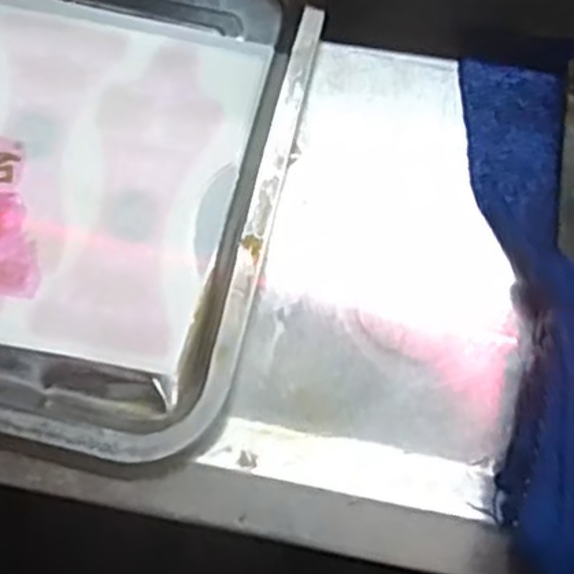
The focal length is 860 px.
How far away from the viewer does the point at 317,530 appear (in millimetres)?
377

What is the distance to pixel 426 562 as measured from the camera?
375 mm

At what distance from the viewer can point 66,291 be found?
391 mm

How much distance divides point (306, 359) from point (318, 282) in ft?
0.11

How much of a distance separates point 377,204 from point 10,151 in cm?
17.8

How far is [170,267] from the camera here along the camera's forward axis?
393 millimetres

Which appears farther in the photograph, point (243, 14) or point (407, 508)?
point (243, 14)

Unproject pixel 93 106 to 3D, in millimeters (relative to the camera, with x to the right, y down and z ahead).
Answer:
(-94, -88, 411)

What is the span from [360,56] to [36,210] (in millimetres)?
176

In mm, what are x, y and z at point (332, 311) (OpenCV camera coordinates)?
(20, 10, 396)

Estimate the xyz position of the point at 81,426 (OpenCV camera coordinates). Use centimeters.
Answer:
(-8.4, 5.5, 36.6)

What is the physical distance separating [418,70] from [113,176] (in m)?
0.16

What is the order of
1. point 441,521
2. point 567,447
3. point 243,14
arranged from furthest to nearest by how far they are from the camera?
point 243,14 → point 441,521 → point 567,447

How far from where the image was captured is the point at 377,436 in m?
0.39

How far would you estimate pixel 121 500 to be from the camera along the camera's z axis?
375 millimetres

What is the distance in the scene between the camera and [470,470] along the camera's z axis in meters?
0.38

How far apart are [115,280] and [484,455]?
177 millimetres

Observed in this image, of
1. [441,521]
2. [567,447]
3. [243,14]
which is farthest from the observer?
[243,14]

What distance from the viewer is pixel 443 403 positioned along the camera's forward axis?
389 millimetres

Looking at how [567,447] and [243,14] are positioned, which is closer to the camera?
[567,447]

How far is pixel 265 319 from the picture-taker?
397 millimetres

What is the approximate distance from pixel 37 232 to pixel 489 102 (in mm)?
228

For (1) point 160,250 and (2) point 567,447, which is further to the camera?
(1) point 160,250
